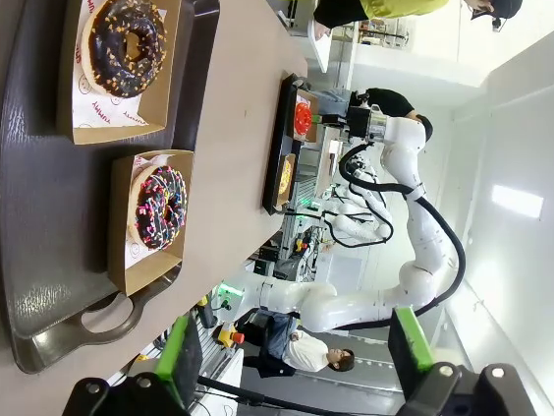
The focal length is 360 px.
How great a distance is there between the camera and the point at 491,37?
395.8 cm

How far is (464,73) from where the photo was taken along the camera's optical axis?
391.4cm

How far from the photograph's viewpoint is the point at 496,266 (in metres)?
2.85

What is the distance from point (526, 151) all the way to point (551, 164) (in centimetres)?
49.8

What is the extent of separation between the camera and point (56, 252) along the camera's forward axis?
27.1cm

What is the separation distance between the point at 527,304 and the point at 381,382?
8.518 ft

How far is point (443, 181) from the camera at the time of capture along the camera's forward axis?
15.785 feet

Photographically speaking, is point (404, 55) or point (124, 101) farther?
point (404, 55)

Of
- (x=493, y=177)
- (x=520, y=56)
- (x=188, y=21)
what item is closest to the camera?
(x=188, y=21)

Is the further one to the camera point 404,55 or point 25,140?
point 404,55

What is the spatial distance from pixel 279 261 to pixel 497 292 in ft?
6.53

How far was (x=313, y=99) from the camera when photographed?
1027 millimetres

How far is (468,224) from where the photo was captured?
12.477 feet

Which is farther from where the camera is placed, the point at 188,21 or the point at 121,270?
the point at 188,21

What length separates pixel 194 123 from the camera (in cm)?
43.5

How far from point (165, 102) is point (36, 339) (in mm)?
260

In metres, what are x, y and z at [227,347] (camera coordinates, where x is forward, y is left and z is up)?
(1.254, 0.188, -0.521)

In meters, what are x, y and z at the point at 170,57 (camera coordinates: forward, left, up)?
(0.323, 0.107, 0.149)

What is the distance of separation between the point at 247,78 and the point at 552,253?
244.0 cm

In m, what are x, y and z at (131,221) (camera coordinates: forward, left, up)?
(0.333, 0.145, -0.014)

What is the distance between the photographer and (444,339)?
3.70 m

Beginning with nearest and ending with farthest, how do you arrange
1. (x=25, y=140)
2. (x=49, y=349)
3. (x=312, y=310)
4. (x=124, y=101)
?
1. (x=25, y=140)
2. (x=49, y=349)
3. (x=124, y=101)
4. (x=312, y=310)

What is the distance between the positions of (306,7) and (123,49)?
3.807ft
